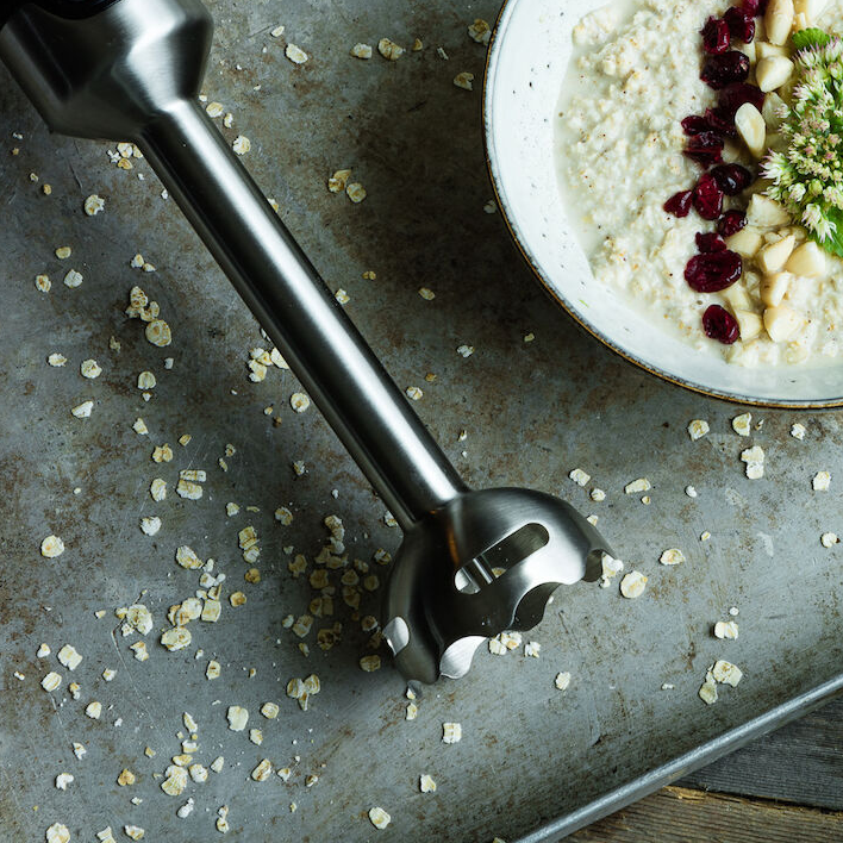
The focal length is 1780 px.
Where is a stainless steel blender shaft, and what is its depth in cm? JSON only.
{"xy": [224, 208], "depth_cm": 46.0}
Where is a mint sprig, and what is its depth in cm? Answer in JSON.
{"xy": [842, 131], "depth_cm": 48.1}
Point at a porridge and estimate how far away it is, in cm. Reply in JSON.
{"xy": [785, 147], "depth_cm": 48.7}
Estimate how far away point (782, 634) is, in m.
0.502
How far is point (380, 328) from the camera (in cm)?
51.2
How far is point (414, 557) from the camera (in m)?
0.458
